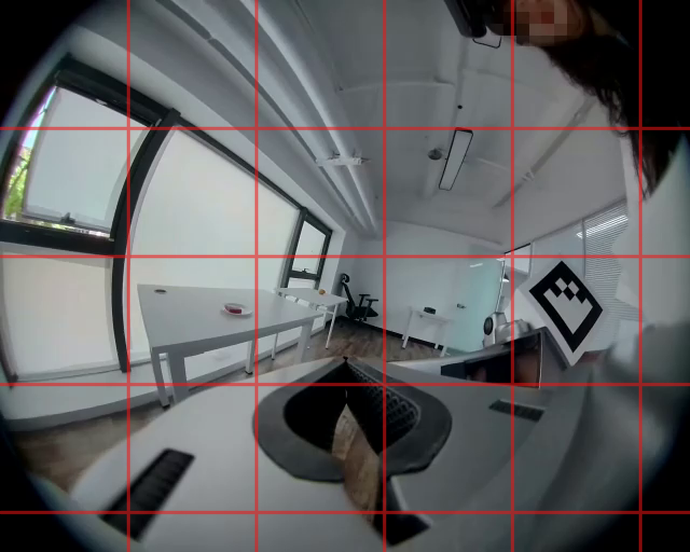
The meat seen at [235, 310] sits 2 ft from the camera.
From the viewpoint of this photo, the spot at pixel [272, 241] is 5 ft away.
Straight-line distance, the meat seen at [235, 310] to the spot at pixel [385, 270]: 9 ft.
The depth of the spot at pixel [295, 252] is 6 ft.
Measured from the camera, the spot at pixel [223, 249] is 4 ft away.
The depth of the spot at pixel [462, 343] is 9 ft.
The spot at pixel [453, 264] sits 9 ft from the camera.
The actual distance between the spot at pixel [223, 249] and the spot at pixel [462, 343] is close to 13 ft.
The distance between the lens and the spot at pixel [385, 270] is 11 ft.
